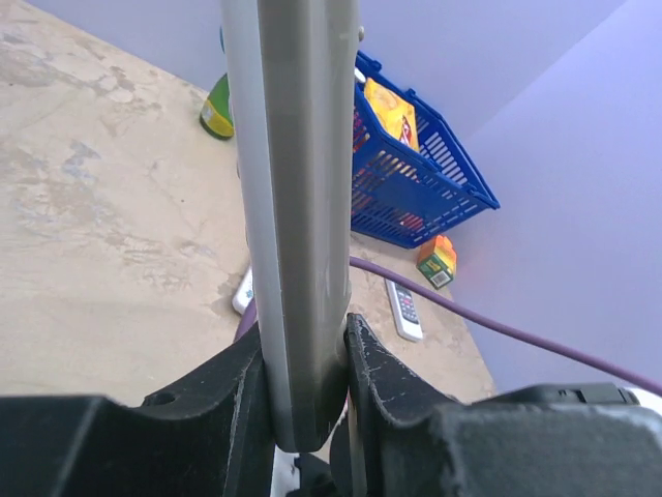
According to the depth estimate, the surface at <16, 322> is 31 cm from the camera.
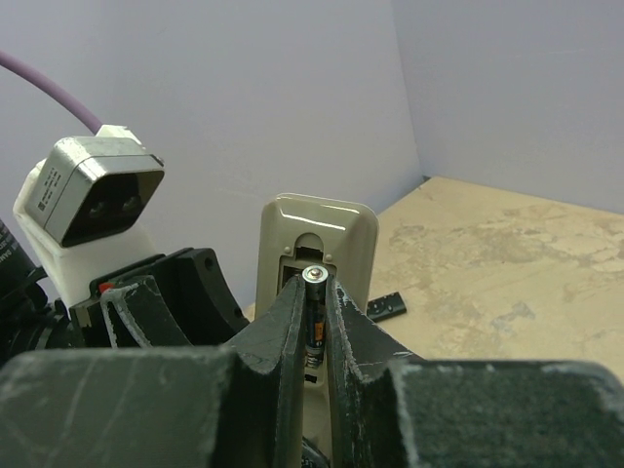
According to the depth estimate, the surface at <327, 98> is 69 cm from the camera.
